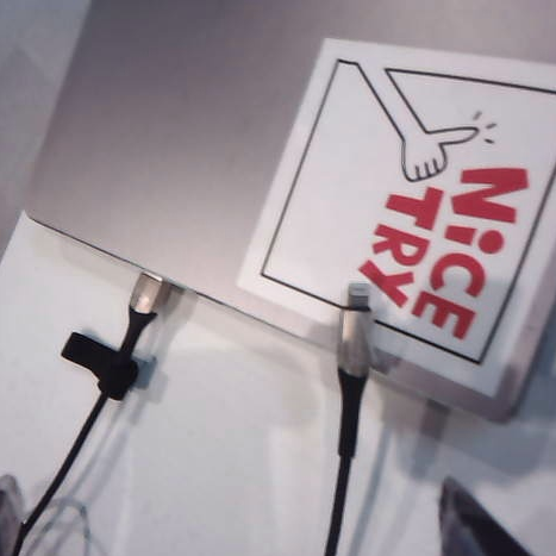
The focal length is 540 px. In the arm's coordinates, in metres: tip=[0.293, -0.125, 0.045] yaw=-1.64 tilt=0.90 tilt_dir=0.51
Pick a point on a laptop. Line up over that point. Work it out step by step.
Laptop: at (275, 154)
Where the gripper would land: (412, 463)
Error right in the image ≈ -0.036 m
Error up in the image ≈ 0.103 m
Image right, in the arm's axes = (cos(yaw), sin(yaw)) = (cos(-1.64), sin(-1.64)) = (-0.069, -0.998)
Image up, in the arm's axes = (-sin(yaw), cos(yaw)) = (0.998, -0.069)
Move = error right × image right + error up × image up = -0.036 × (-0.069, -0.998) + 0.103 × (0.998, -0.069) = (0.105, 0.029) m
Goal = tip + move = (0.293, -0.125) + (0.105, 0.029) = (0.398, -0.096) m
Distance to move = √(0.105² + 0.029²) = 0.109 m
Lined up already (within 0.02 m)? 0.109 ≥ 0.02, so no
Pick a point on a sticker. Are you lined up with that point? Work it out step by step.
Sticker: at (425, 185)
Where the gripper would land: (412, 463)
Error right in the image ≈ 0.014 m
Error up in the image ≈ 0.082 m
Image right, in the arm's axes = (cos(yaw), sin(yaw)) = (cos(-1.64), sin(-1.64)) = (-0.069, -0.998)
Image up, in the arm's axes = (-sin(yaw), cos(yaw)) = (0.998, -0.069)
Move = error right × image right + error up × image up = 0.014 × (-0.069, -0.998) + 0.082 × (0.998, -0.069) = (0.081, -0.020) m
Goal = tip + move = (0.293, -0.125) + (0.081, -0.020) = (0.374, -0.145) m
Distance to move = √(0.081² + (-0.020)²) = 0.083 m
Lined up (within 0.02 m)? 0.083 ≥ 0.02, so no
